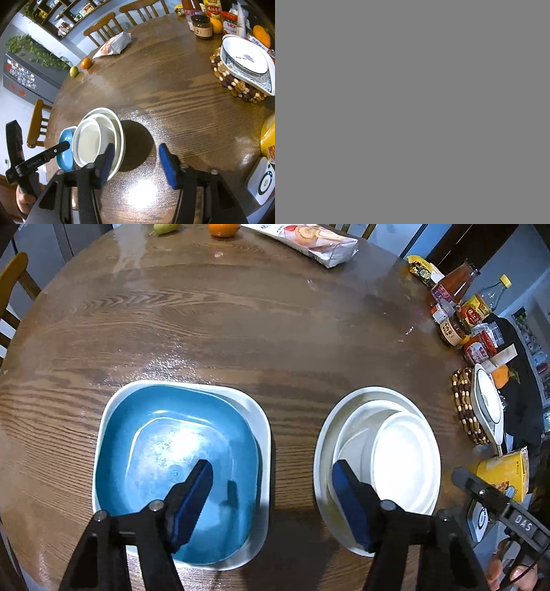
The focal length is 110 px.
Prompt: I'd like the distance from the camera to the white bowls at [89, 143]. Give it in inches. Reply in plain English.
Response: The z-distance from the camera to the white bowls at [89, 143] is 7.4 in.

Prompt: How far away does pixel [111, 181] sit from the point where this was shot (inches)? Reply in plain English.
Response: Pixel [111, 181] sits 7.6 in from the camera.

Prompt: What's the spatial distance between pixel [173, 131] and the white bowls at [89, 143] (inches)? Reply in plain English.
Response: The distance from pixel [173, 131] to the white bowls at [89, 143] is 6.2 in.

